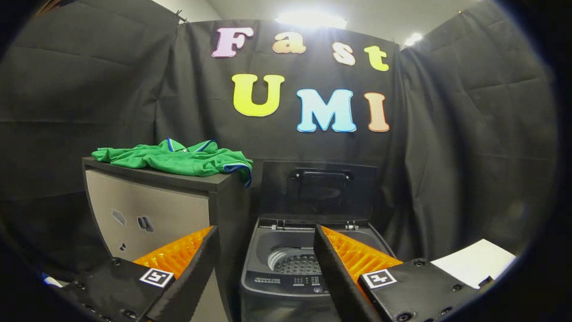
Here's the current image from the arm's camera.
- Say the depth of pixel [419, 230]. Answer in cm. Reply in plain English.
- The distance between the lens and pixel [419, 230] is 87.3 cm.
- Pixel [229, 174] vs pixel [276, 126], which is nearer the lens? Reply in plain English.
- Comparing pixel [229, 174] and pixel [276, 126], the smaller distance from the camera belongs to pixel [229, 174].
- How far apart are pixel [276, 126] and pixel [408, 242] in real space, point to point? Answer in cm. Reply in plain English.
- Taking depth into account, pixel [276, 126] and pixel [408, 242] are 117.4 cm apart.
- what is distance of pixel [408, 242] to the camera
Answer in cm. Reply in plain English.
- Looking through the camera, pixel [408, 242] is about 95.7 cm away.
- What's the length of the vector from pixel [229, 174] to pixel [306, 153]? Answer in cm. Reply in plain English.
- The Euclidean distance from pixel [229, 174] to pixel [306, 153] measures 81.3 cm.
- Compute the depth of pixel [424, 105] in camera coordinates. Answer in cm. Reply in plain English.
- Pixel [424, 105] has a depth from the camera of 99.5 cm.
